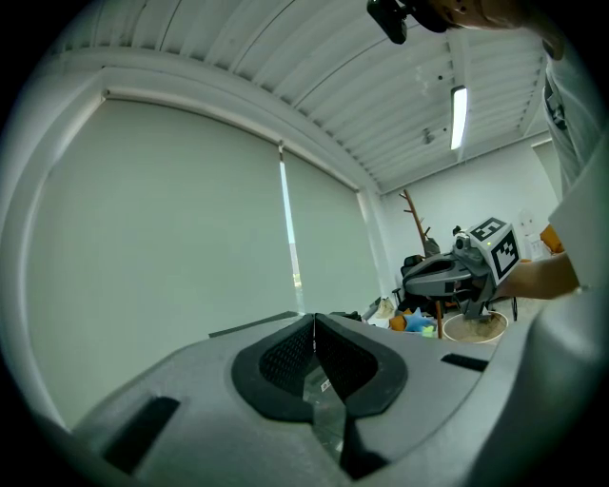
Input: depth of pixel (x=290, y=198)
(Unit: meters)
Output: Around 1.27 m
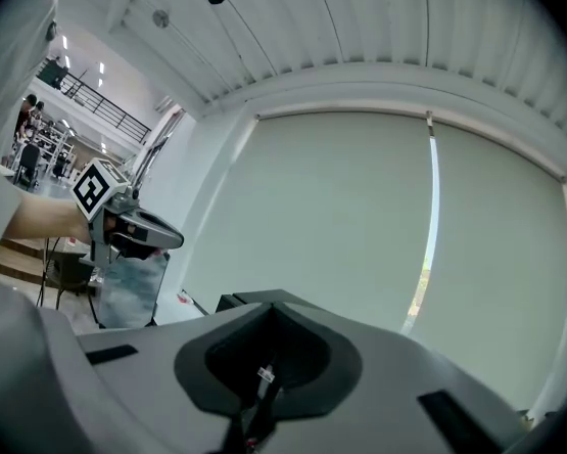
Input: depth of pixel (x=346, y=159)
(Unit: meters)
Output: Around 1.02 m
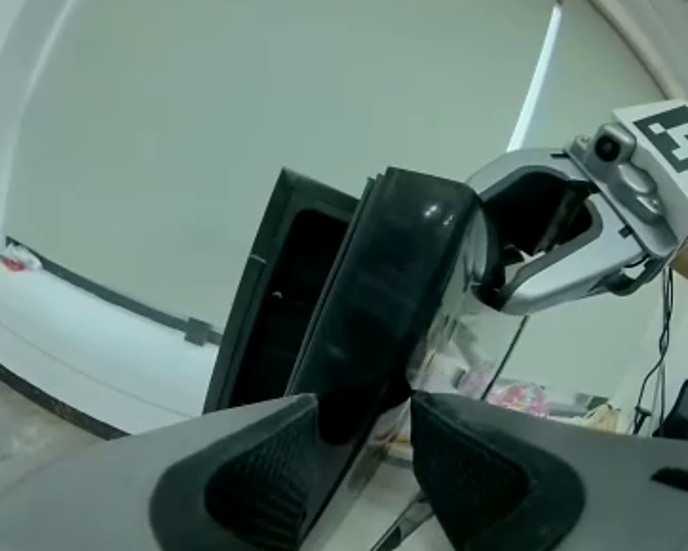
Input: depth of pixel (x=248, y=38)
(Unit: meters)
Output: Around 0.71 m
